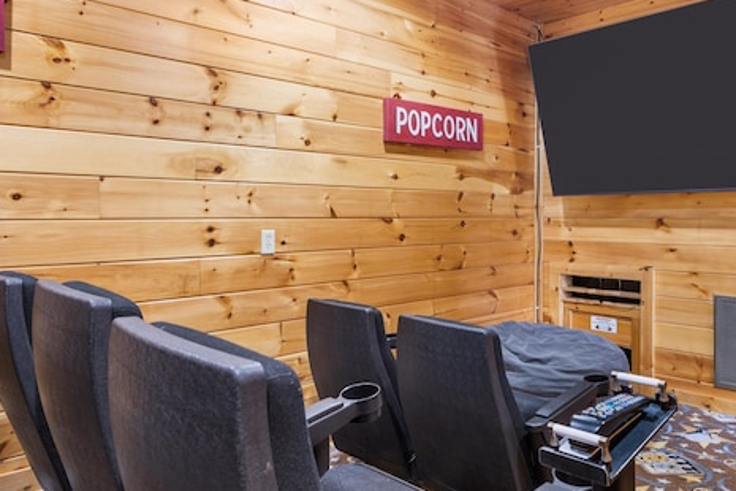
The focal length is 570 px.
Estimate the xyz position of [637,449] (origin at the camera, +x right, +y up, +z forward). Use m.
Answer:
(0.61, -0.46, 1.28)

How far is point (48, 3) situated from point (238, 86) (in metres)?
0.77

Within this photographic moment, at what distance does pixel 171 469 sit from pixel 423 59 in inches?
119

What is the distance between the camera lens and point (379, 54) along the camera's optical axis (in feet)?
10.3

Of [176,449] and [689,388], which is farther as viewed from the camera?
[689,388]

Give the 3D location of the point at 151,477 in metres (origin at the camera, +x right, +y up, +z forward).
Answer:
(-0.30, -0.32, 0.83)

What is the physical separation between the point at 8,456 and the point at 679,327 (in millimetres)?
3579

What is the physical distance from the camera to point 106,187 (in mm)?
2270

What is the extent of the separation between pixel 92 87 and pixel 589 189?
3.00 metres

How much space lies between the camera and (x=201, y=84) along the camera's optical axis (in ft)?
8.17

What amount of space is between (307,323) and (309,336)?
47mm

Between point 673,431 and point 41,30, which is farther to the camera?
point 673,431

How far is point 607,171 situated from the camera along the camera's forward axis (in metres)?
3.66

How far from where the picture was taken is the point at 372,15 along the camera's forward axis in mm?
3113

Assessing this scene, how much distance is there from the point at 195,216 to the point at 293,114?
0.70 m

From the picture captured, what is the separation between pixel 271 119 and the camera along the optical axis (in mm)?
2718

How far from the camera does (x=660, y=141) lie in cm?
336

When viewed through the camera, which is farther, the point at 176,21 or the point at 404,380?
the point at 176,21

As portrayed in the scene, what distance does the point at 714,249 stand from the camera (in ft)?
11.2

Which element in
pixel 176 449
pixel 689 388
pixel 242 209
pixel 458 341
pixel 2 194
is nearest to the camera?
pixel 176 449

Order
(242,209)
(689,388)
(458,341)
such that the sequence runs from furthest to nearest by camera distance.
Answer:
1. (689,388)
2. (242,209)
3. (458,341)

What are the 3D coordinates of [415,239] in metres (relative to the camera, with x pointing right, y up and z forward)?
(0.29, 0.03, 3.37)

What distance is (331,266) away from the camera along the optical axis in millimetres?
2982
